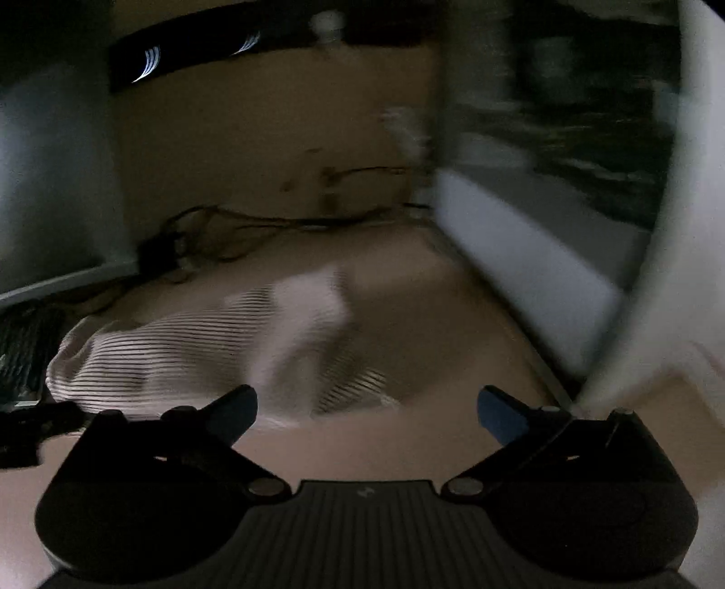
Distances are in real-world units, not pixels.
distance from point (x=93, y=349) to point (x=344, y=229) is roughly 37.7 cm
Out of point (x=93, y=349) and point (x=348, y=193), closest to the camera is point (x=93, y=349).
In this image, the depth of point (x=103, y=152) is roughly 21.6 cm.
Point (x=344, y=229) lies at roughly 50.6 cm from the camera.
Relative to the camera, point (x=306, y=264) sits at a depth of 44.2 cm.
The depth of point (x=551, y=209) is 23.6 cm.
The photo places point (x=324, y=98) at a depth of 39.7 cm.
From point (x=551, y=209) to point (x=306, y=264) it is 30.4 cm.
